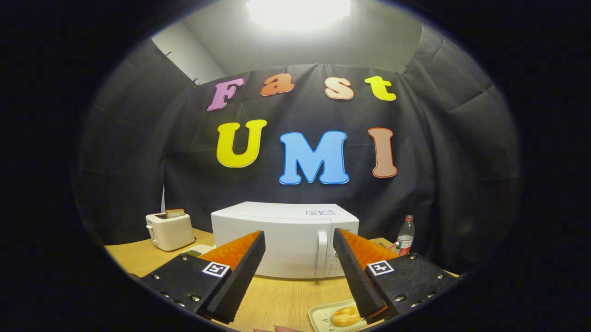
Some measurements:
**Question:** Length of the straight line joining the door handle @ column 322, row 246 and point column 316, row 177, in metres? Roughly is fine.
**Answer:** 0.44 metres

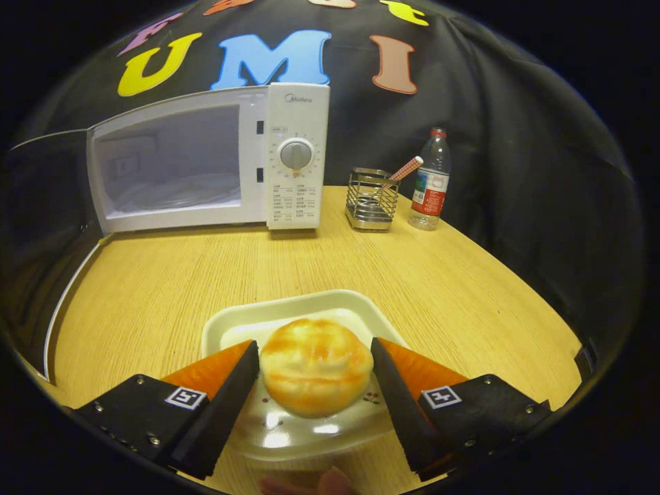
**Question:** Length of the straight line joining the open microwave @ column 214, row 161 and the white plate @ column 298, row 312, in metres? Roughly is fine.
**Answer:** 0.27 metres

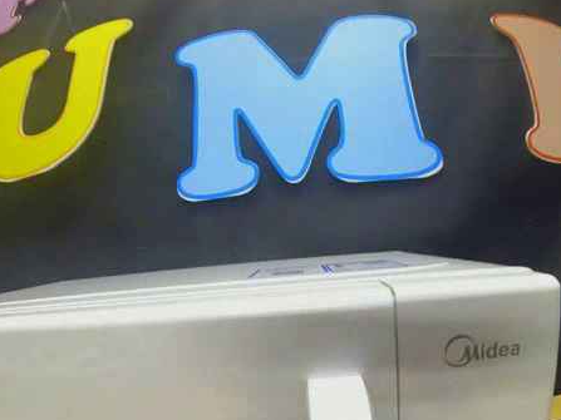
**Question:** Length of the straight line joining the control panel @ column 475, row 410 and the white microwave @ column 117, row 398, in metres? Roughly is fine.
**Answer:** 0.14 metres

